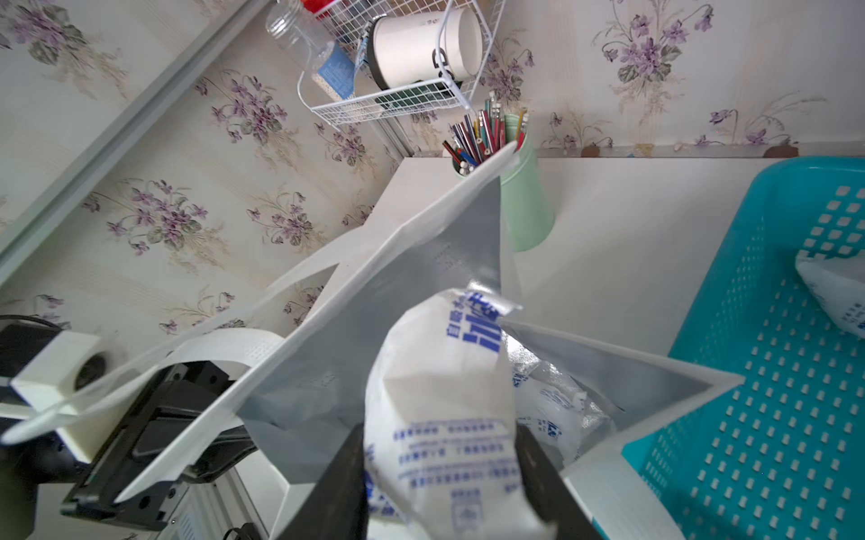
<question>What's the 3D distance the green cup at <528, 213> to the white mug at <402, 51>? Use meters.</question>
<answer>~0.242 m</answer>
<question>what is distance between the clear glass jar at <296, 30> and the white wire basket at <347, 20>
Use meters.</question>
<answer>~0.075 m</answer>
